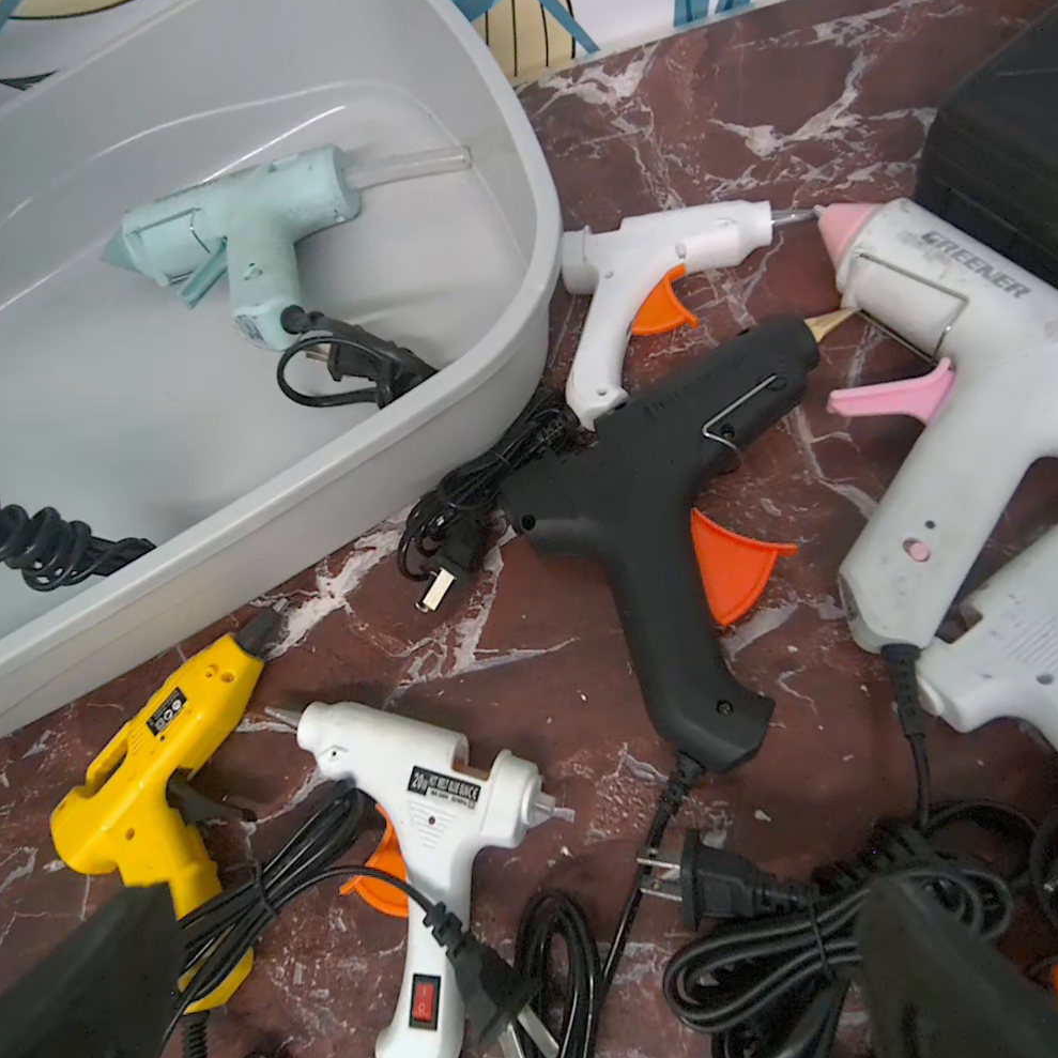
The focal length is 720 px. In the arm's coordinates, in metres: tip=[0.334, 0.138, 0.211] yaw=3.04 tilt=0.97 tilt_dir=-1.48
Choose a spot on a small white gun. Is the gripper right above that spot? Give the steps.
Small white gun: at (447, 823)
Where the gripper would land: (654, 917)
Gap right in the picture: about -0.073 m
Gap up in the picture: about 0.029 m
Picture right, in the arm's axes = (cos(yaw), sin(yaw)) = (cos(3.04), sin(3.04)) = (-0.995, 0.101)
Picture up, in the arm's axes = (-sin(yaw), cos(yaw)) = (-0.101, -0.995)
Move = gap right * picture right + gap up * picture up = -0.073 * (-0.995, 0.101) + 0.029 * (-0.101, -0.995) = (0.070, -0.036) m
New position = tip + move = (0.334, 0.138) + (0.070, -0.036) = (0.404, 0.102) m
Length of the move = sqrt(0.070^2 + (-0.036)^2) = 0.079 m
Lined up (within 0.02 m)? 0.079 >= 0.02, so no
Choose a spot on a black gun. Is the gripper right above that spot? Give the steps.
Black gun: at (658, 521)
Where the gripper would land: (654, 917)
Gap right in the picture: about 0.016 m
Gap up in the picture: about 0.130 m
Picture right, in the arm's axes = (cos(yaw), sin(yaw)) = (cos(3.04), sin(3.04)) = (-0.995, 0.101)
Picture up, in the arm's axes = (-sin(yaw), cos(yaw)) = (-0.101, -0.995)
Move = gap right * picture right + gap up * picture up = 0.016 * (-0.995, 0.101) + 0.130 * (-0.101, -0.995) = (-0.029, -0.128) m
New position = tip + move = (0.334, 0.138) + (-0.029, -0.128) = (0.305, 0.010) m
Length of the move = sqrt((-0.029)^2 + (-0.128)^2) = 0.131 m
Lined up (within 0.02 m)? 0.131 >= 0.02, so no
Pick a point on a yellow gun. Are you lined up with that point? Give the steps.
Yellow gun: at (157, 779)
Where the gripper would land: (654, 917)
Gap right in the picture: about -0.206 m
Gap up in the picture: about 0.046 m
Picture right, in the arm's axes = (cos(yaw), sin(yaw)) = (cos(3.04), sin(3.04)) = (-0.995, 0.101)
Picture up, in the arm's axes = (-sin(yaw), cos(yaw)) = (-0.101, -0.995)
Move = gap right * picture right + gap up * picture up = -0.206 * (-0.995, 0.101) + 0.046 * (-0.101, -0.995) = (0.200, -0.067) m
New position = tip + move = (0.334, 0.138) + (0.200, -0.067) = (0.534, 0.071) m
Length of the move = sqrt(0.200^2 + (-0.067)^2) = 0.211 m
Lined up (within 0.02 m)? 0.211 >= 0.02, so no
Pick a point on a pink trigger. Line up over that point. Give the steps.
Pink trigger: at (905, 395)
Where the gripper would land: (654, 917)
Gap right in the picture: about 0.116 m
Gap up in the picture: about 0.174 m
Picture right, in the arm's axes = (cos(yaw), sin(yaw)) = (cos(3.04), sin(3.04)) = (-0.995, 0.101)
Picture up, in the arm's axes = (-sin(yaw), cos(yaw)) = (-0.101, -0.995)
Move = gap right * picture right + gap up * picture up = 0.116 * (-0.995, 0.101) + 0.174 * (-0.101, -0.995) = (-0.133, -0.161) m
New position = tip + move = (0.334, 0.138) + (-0.133, -0.161) = (0.201, -0.023) m
Length of the move = sqrt((-0.133)^2 + (-0.161)^2) = 0.209 m
Already lined up (within 0.02 m)? 0.209 >= 0.02, so no
